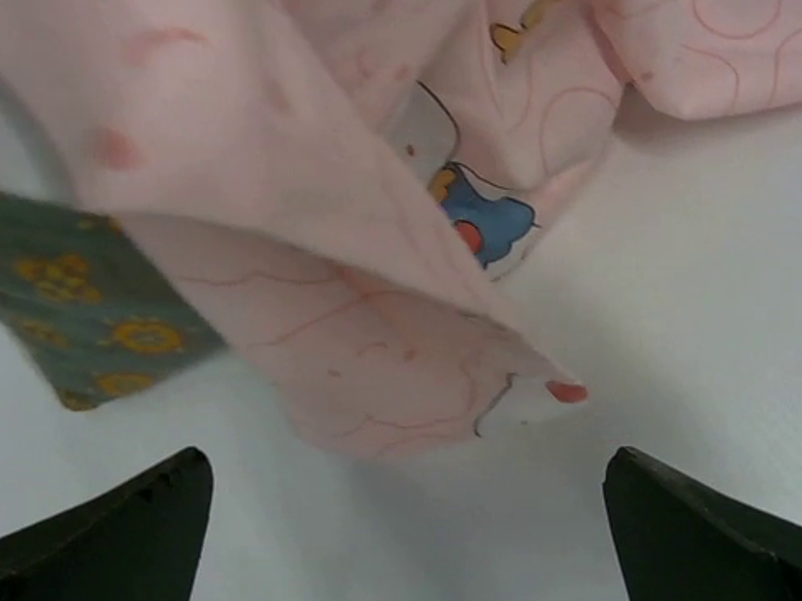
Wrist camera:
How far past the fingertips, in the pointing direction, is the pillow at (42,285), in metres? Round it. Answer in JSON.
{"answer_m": 0.08}

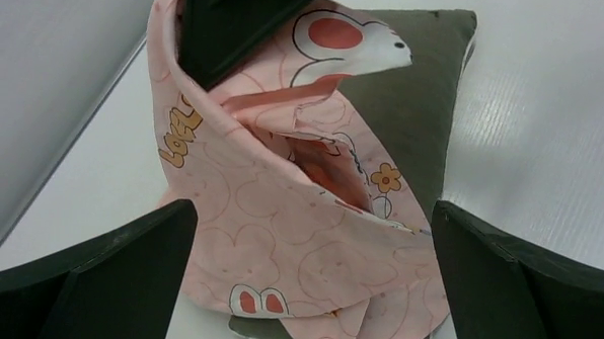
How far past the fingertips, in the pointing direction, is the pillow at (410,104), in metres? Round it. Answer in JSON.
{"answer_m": 0.22}

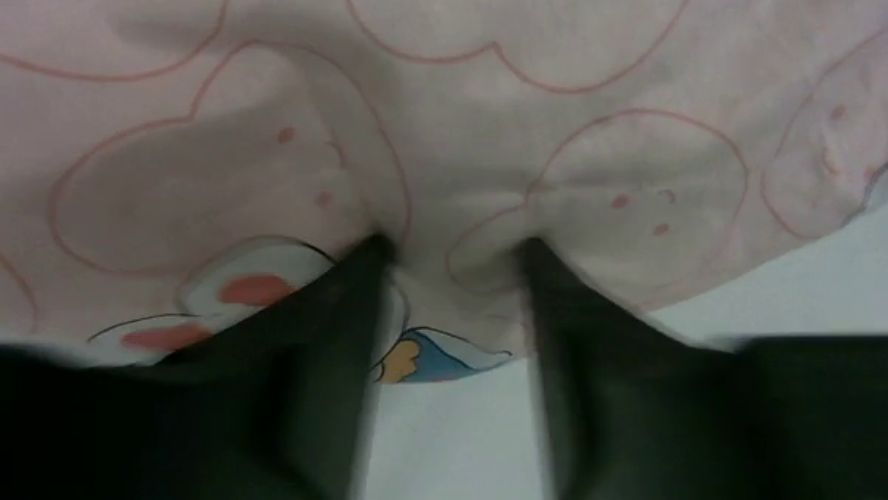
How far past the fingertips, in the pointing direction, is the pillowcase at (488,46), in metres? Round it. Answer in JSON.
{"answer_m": 0.02}

